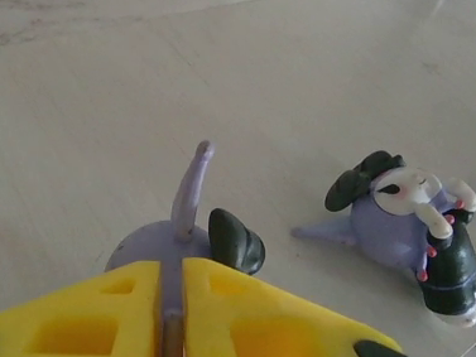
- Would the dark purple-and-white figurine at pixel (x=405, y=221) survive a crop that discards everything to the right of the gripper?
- No
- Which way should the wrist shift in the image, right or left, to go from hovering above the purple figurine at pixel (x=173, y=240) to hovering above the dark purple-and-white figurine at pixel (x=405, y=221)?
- Right
